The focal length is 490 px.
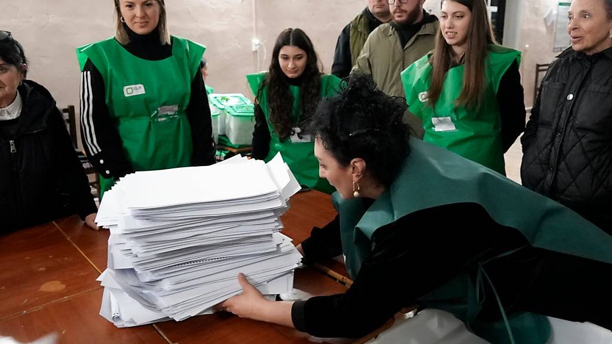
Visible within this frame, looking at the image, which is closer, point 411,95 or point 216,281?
point 216,281

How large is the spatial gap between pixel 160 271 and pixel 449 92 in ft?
4.34

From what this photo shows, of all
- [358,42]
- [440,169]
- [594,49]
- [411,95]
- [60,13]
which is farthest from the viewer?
[60,13]

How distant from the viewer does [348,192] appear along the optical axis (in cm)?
107

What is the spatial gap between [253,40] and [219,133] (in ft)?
4.39

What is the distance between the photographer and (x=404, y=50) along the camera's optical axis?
2295 millimetres

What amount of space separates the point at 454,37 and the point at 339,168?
1.10 meters

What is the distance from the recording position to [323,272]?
1.18 m

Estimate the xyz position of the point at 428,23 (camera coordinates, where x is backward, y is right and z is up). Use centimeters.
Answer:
(-230, 57, 69)

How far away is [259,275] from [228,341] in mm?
173

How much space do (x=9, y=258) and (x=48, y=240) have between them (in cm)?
12

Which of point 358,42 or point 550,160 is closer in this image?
point 550,160

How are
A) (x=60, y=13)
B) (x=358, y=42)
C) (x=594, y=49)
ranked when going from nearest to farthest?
1. (x=594, y=49)
2. (x=358, y=42)
3. (x=60, y=13)

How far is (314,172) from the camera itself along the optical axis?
7.11 feet

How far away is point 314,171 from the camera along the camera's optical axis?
2170mm

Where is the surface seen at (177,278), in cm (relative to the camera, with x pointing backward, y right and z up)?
(-98, -26, -21)

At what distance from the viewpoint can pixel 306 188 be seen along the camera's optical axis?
1816 mm

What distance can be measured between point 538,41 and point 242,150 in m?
5.26

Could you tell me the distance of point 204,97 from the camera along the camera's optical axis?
6.37 feet

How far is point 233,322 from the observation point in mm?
970

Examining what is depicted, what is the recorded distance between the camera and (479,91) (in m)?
1.81

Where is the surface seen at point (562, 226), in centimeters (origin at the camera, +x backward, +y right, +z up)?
(-95, 50, -10)
